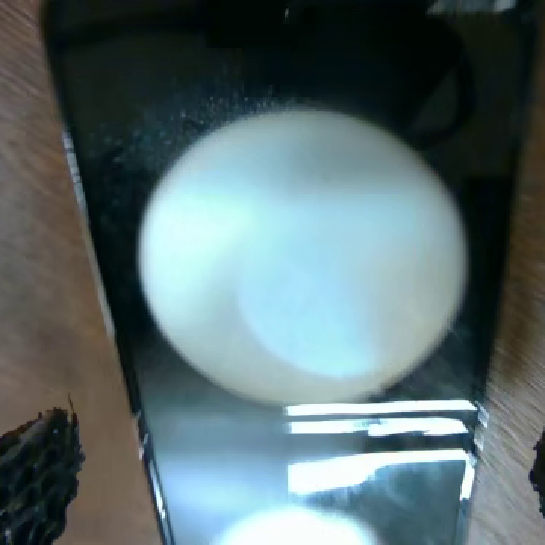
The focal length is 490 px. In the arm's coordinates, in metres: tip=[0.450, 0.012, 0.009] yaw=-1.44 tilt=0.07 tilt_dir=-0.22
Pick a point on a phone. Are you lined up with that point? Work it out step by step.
Phone: at (170, 67)
Spot straight below the gripper: (311, 419)
Error right in the image ≈ -0.022 m
Error up in the image ≈ 0.068 m
Image right, in the arm's axes = (cos(yaw), sin(yaw)) = (cos(-1.44), sin(-1.44)) = (0.130, -0.991)
Image up, in the arm's axes = (-sin(yaw), cos(yaw)) = (0.991, 0.130)
Move = error right · image right + error up · image up = -0.022 · (0.130, -0.991) + 0.068 · (0.991, 0.130) = (0.065, 0.031) m
Goal = tip + move = (0.450, 0.012) + (0.065, 0.031) = (0.515, 0.043) m
Distance to move = √(0.065² + 0.031²) = 0.072 m
Lined up (within 0.02 m)? 0.072 ≥ 0.02, so no
